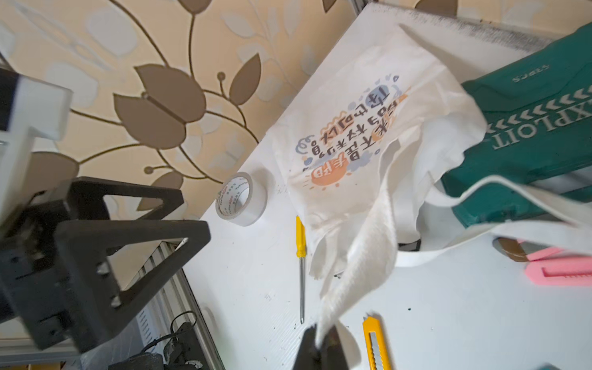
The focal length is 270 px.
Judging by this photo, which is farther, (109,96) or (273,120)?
(273,120)

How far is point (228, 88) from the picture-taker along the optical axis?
59.9 cm

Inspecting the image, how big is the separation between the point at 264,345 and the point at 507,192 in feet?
1.301

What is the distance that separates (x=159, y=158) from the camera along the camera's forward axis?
586mm

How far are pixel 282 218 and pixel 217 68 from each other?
319mm

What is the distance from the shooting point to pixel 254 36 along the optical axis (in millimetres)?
580

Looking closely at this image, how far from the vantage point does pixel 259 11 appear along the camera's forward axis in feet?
1.841

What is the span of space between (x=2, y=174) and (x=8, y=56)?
14.70 inches

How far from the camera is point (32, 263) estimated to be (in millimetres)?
156

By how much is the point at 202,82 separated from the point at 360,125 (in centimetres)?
33.0

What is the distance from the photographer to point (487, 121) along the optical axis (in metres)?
0.322

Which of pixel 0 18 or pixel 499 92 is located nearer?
pixel 499 92

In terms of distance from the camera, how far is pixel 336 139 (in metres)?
0.490

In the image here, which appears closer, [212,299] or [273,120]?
[212,299]

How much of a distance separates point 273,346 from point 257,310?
0.061m

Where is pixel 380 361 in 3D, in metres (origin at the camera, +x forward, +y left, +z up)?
(0.334, -0.109, -0.211)

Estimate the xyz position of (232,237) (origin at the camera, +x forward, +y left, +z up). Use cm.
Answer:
(55.3, 12.6, -9.9)

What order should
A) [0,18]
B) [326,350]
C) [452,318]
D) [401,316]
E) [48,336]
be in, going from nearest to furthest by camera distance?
[326,350] → [48,336] → [452,318] → [401,316] → [0,18]

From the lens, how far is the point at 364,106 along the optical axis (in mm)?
480

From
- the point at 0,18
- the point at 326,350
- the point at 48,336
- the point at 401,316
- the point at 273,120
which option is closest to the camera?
the point at 326,350

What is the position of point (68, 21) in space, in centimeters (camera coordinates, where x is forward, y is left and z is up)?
(41.9, 32.9, 22.0)

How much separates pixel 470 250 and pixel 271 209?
33.5 cm

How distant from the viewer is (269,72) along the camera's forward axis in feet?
2.083
